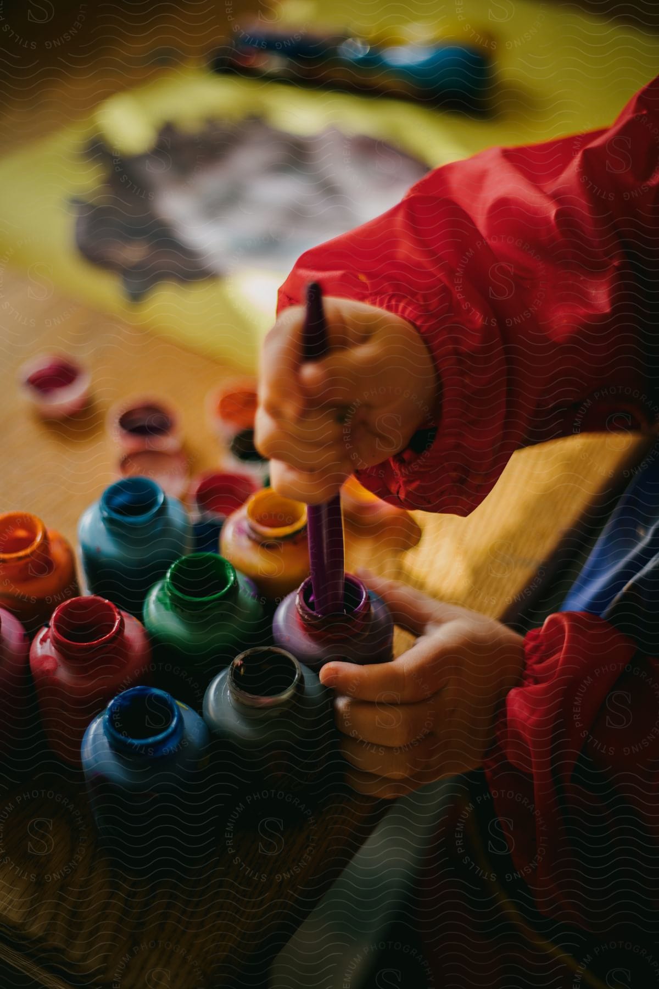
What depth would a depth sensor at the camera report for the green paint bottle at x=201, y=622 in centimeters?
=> 43.2 cm
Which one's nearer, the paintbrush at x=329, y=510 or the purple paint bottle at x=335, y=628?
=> the paintbrush
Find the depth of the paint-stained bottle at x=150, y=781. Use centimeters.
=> 39.9 cm
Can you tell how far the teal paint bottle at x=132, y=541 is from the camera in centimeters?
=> 45.7 cm
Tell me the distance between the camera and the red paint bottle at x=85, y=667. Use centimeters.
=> 41.9 cm
